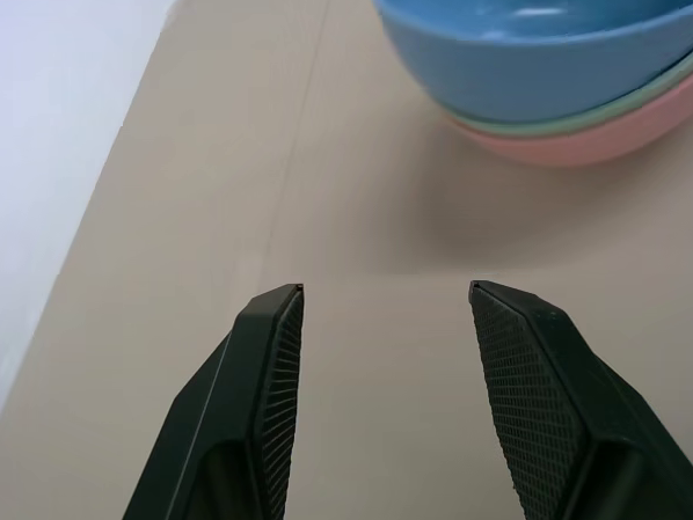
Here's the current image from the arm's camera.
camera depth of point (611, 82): 151 millimeters.
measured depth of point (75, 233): 635 millimeters.
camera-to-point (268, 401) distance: 64 millimeters.
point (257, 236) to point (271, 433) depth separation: 298 millimeters.
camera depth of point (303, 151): 368 millimeters.
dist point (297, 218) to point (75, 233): 453 millimeters.
